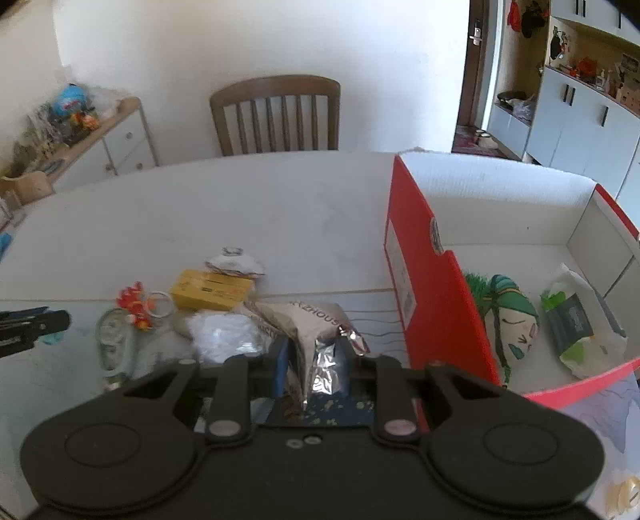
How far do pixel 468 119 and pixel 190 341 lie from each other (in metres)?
3.218

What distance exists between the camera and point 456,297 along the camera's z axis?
0.459 ft

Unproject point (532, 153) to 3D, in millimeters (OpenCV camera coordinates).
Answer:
(1759, -963, 1774)

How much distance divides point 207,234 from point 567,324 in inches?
15.49

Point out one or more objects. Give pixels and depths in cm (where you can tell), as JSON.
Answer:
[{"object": "red keychain toy", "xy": [134, 304], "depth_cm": 24.0}, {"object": "crumpled silver foil packet", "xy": [312, 320], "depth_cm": 14.2}, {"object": "white plastic bag", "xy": [224, 336], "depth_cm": 20.8}, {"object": "wipes packet", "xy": [576, 320]}, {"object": "tape dispenser", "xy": [114, 336], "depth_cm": 22.6}, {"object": "green-haired doll pouch", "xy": [514, 320], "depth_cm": 18.1}]

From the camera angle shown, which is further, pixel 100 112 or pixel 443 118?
pixel 443 118

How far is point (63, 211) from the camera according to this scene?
1.370 feet

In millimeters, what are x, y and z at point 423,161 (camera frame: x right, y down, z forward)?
(94, -97, 233)

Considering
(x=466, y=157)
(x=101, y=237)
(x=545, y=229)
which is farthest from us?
(x=101, y=237)

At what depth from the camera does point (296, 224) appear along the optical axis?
341 millimetres

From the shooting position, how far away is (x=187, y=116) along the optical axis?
3.190 feet

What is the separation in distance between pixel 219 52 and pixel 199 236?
2.935 feet

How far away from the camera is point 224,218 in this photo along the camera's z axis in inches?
14.00

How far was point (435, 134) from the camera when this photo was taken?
108.9 centimetres

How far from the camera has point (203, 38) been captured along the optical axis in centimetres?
74.8

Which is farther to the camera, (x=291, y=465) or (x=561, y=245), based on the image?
(x=561, y=245)

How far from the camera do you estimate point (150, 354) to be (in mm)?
231

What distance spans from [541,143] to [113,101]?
8.760 ft
